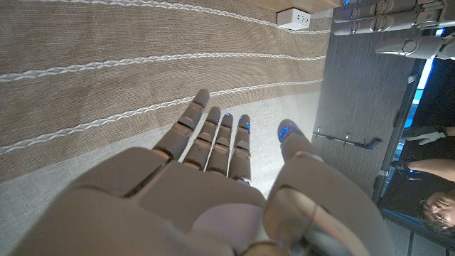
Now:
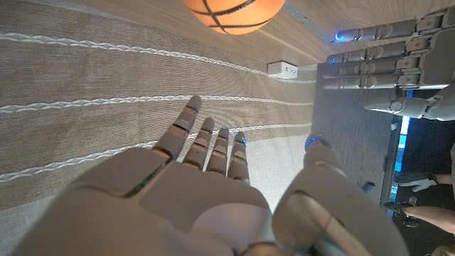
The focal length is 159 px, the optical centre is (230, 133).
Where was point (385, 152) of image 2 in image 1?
[398, 107]
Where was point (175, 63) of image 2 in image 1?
[179, 17]
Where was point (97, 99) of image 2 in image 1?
[108, 61]
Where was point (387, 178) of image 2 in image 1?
[396, 133]
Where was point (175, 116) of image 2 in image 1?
[184, 76]
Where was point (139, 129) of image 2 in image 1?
[151, 90]
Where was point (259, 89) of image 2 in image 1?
[268, 43]
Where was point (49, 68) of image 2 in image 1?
[57, 30]
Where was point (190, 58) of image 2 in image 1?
[193, 10]
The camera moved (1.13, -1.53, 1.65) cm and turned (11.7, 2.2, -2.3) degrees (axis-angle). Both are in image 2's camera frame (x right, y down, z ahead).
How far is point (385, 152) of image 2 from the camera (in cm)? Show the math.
Same point in image 1: (398, 107)
Lens distortion: small
With the camera's turn undone = (398, 107) rotated by (-11.7, -2.2, 2.3) degrees = (385, 146)
Parallax in y = 146 - 152 = -6 px, too small to triangulate
Estimated depth ≈ 147.1 cm
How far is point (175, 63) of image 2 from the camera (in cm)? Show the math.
Same point in image 1: (179, 17)
Lens distortion: small, but non-square pixels can throw off triangulation
Estimated depth ≈ 42.0 cm
